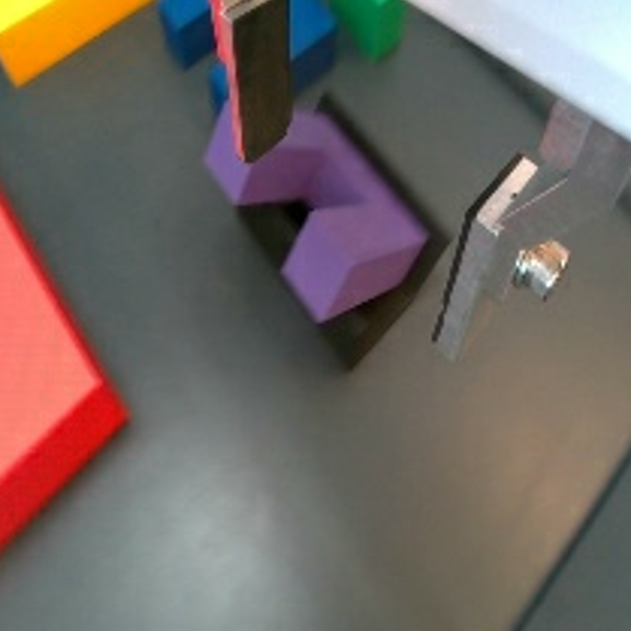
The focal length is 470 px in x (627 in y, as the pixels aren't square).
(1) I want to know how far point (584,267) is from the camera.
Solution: about 0.340 m
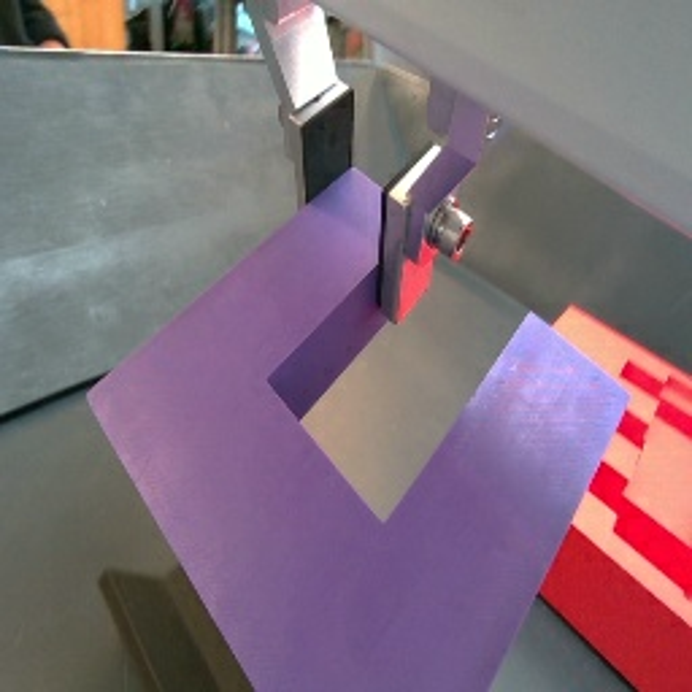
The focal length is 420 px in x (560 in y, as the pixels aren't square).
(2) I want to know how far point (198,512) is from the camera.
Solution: about 0.091 m
